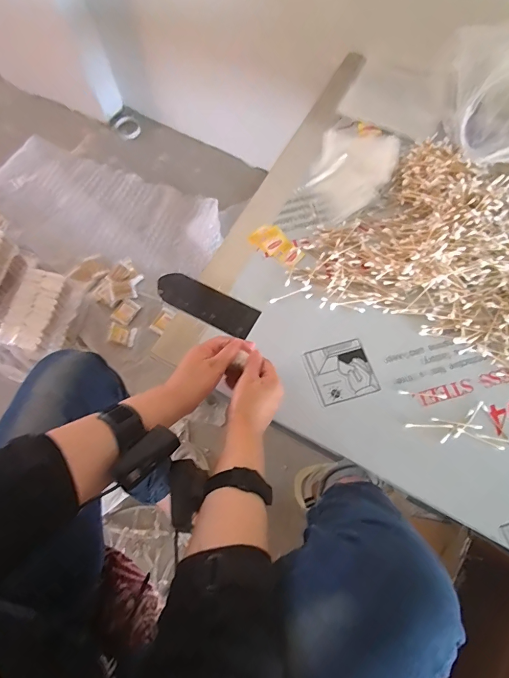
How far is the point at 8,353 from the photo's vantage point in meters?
1.03

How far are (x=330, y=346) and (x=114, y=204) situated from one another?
93.5 centimetres

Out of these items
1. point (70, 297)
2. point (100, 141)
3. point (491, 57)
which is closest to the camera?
point (491, 57)

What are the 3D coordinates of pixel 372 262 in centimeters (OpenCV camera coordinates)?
(19.6, -12.7, 64.7)

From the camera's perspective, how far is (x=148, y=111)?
1.30 m

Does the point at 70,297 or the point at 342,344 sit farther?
the point at 70,297

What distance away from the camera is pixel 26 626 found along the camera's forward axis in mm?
392

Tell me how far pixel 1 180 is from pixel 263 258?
3.416 ft

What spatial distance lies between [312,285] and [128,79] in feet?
3.57

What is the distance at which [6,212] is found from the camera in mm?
1155

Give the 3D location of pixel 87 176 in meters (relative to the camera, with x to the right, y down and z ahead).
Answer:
(-0.540, -0.525, 1.257)

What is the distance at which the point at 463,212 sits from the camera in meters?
0.63

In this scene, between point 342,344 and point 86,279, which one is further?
point 86,279

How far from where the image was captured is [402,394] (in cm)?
59.7

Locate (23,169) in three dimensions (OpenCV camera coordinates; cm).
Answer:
(-73.4, -54.0, 123.9)

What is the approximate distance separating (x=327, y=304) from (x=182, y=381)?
28.2 centimetres

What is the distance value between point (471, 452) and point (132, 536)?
0.76 metres

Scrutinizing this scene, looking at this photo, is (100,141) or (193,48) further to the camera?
(100,141)

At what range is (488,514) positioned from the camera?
54.2 cm

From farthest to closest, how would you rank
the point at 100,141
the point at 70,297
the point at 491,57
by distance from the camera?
the point at 100,141
the point at 70,297
the point at 491,57

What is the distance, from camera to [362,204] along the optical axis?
27.58 inches

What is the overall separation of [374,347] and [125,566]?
1.591ft

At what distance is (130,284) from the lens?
43.98 inches
